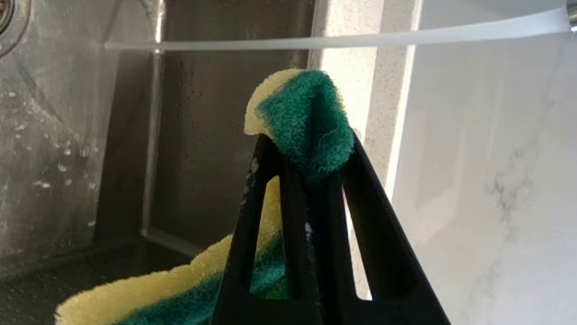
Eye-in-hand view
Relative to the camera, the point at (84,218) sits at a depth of 0.60 m.
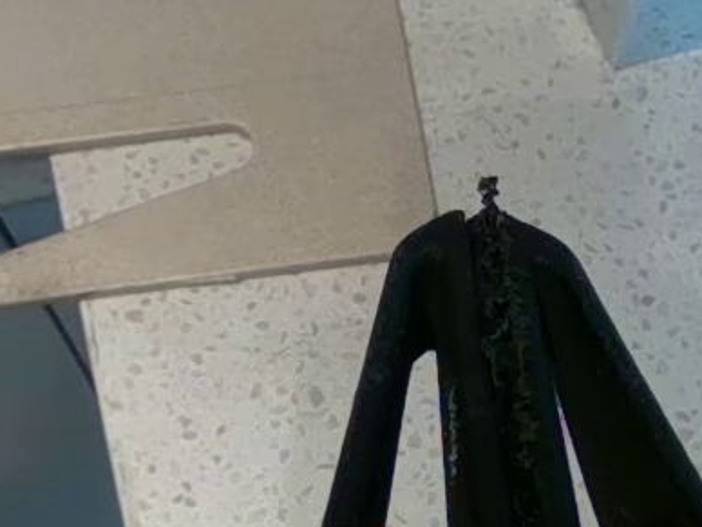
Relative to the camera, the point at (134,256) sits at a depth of 0.33 m.
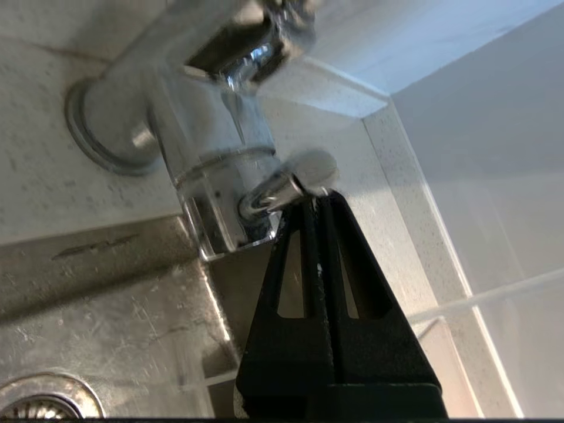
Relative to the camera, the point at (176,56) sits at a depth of 0.15 m.
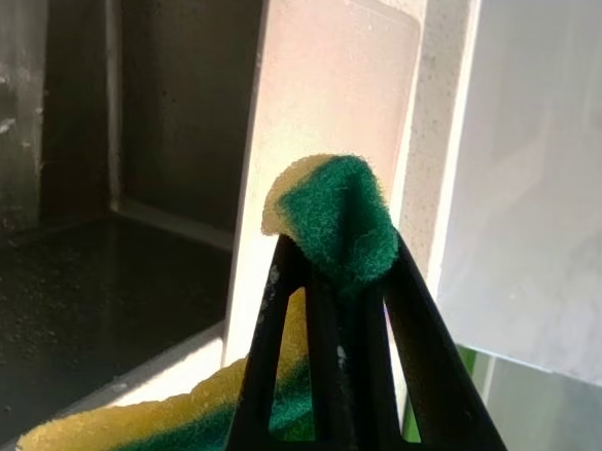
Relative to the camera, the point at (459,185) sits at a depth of 0.66 m.
